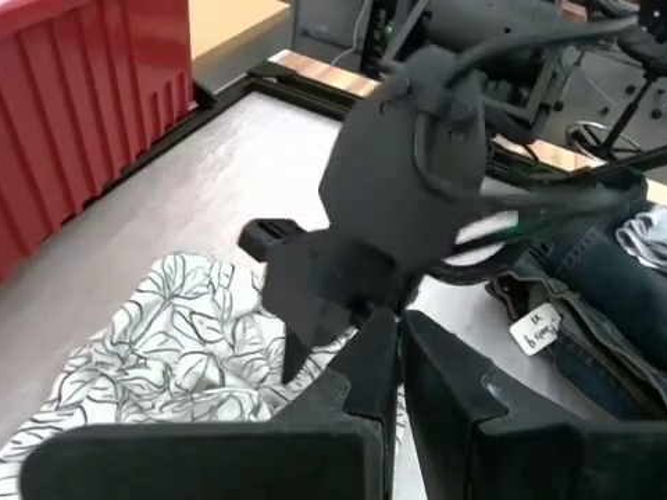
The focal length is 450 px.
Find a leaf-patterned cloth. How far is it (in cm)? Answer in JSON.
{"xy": [179, 365], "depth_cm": 37.6}
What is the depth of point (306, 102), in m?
0.722
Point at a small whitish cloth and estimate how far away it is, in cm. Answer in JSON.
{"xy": [659, 236], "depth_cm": 51.8}
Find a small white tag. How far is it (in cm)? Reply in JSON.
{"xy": [535, 328], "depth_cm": 45.1}
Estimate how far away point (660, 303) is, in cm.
42.9
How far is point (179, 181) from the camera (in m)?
0.544
